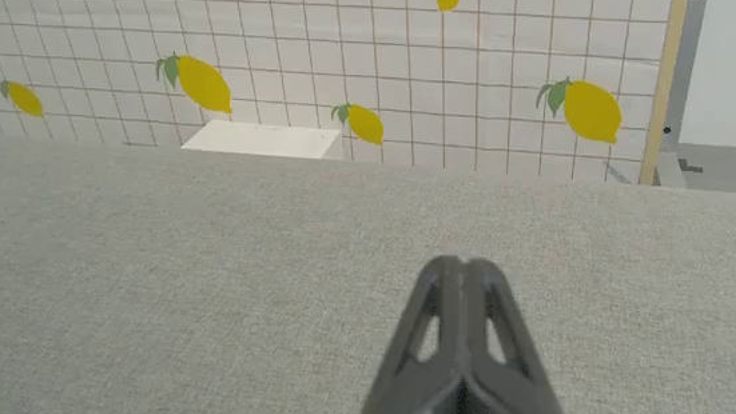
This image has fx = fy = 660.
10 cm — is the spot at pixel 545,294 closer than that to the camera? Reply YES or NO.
NO
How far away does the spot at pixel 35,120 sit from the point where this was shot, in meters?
1.199
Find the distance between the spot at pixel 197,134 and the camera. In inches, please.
43.7
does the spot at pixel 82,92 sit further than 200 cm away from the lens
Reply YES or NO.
NO
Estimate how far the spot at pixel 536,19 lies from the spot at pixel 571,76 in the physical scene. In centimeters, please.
9.4
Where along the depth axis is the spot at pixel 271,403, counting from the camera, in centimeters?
28.4
